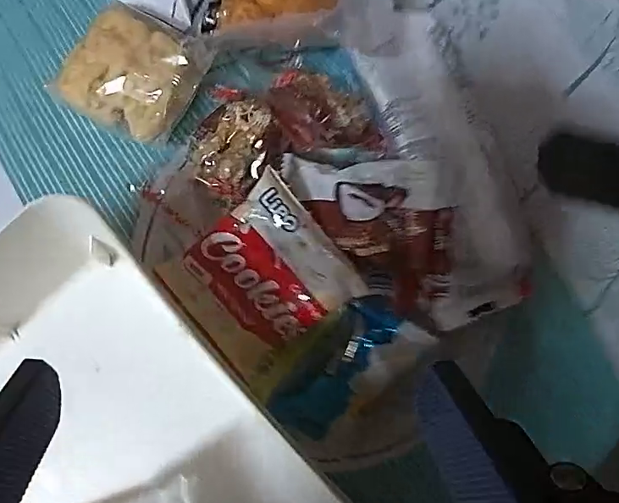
Please estimate how far the rice-cracker bag near column 126, row 74 lies from the white bin near column 100, row 359. Reply in plain English.
Answer: Roughly 5.8 inches.
I'd like the distance from the camera to the white bin near column 100, row 359. Reply in plain English.
Answer: 9.9 inches, roughly.
Looking at this photo, would you say pixel column 77, row 51 is nearer to the camera than pixel column 564, row 297?
Answer: yes
Tell me the distance from the camera to the rice-cracker bag near column 126, row 74. Reply in plain English.
Answer: It's roughly 9.6 inches from the lens.
Is the distance from the camera to pixel column 86, row 242 smaller than the distance from the camera to the teal mat near column 35, row 18?
Answer: yes
Distance from pixel column 77, row 51 to the teal mat near column 35, row 18? Reply in plain English.
Answer: Around 2.9 inches.
